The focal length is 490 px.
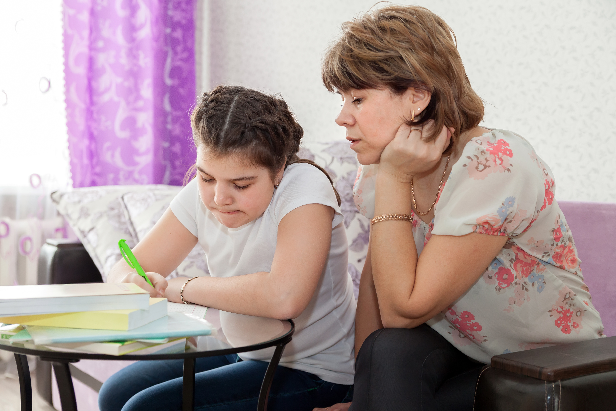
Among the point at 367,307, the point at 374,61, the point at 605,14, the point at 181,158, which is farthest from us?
the point at 181,158

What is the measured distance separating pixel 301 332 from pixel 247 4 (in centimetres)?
219

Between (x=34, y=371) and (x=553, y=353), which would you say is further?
(x=34, y=371)

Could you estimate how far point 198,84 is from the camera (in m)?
2.96

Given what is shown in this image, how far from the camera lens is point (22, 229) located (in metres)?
2.22

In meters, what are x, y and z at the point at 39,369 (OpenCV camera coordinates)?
(-1.07, 0.65, 1.97)

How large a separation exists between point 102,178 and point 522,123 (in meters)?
1.91

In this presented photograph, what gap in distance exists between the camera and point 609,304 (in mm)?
1221

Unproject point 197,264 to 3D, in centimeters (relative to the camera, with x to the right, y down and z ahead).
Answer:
(-38, 20, 169)

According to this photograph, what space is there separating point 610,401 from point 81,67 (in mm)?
2392

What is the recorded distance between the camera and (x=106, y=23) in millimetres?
2412

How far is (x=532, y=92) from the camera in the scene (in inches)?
62.6

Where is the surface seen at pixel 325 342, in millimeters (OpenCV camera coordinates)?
(39, 297, 1073)

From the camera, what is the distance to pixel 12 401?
2016mm

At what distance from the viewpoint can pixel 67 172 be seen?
7.67 feet

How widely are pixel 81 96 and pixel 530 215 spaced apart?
2129mm

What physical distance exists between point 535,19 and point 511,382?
1305 mm

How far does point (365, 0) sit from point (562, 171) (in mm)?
1064

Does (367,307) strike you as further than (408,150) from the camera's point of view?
Yes

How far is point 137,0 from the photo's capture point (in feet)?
8.22

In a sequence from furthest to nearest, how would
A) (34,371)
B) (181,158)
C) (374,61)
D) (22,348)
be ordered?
(181,158), (34,371), (374,61), (22,348)

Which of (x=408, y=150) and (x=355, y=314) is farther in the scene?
(x=355, y=314)

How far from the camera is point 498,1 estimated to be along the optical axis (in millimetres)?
1654
